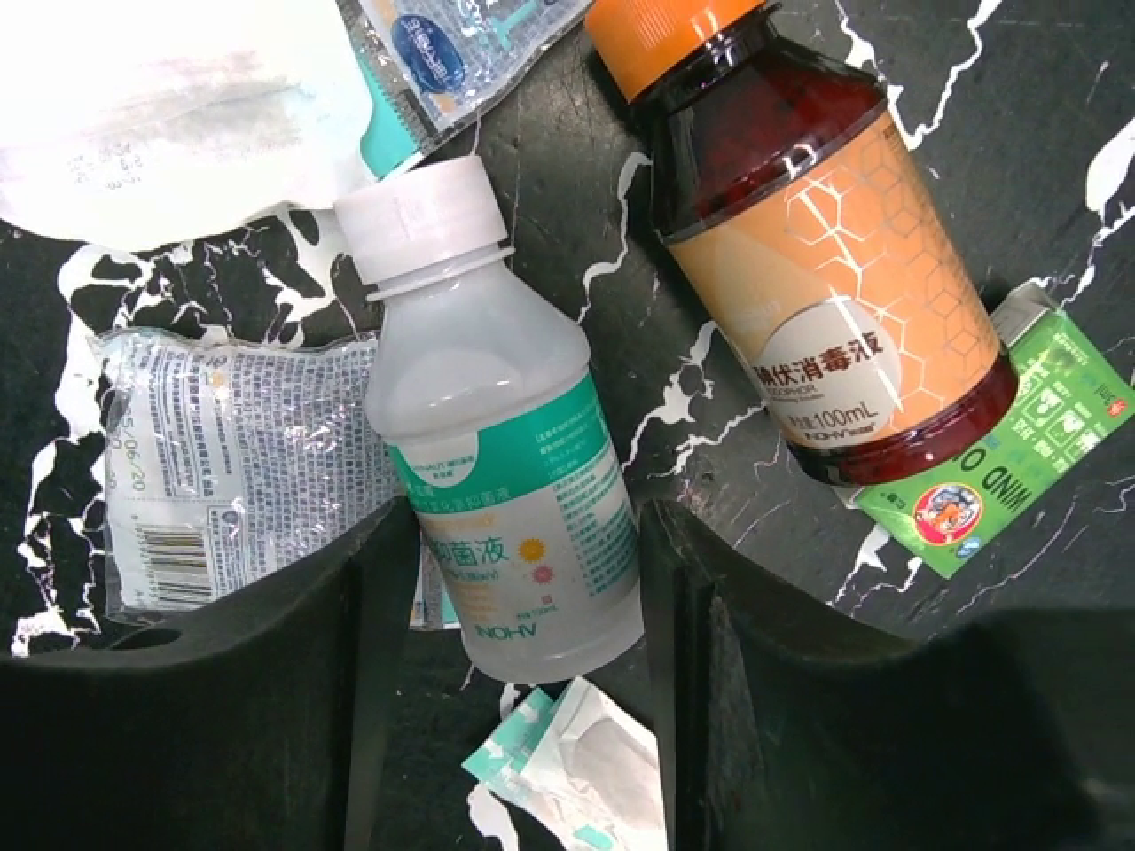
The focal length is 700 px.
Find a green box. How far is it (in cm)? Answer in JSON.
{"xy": [944, 513], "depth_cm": 15.3}
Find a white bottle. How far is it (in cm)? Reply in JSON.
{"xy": [483, 403], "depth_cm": 12.1}
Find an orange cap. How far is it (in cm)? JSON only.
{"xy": [644, 36], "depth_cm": 11.1}
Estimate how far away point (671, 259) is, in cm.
15.6
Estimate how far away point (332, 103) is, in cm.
12.9
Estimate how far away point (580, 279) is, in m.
0.157
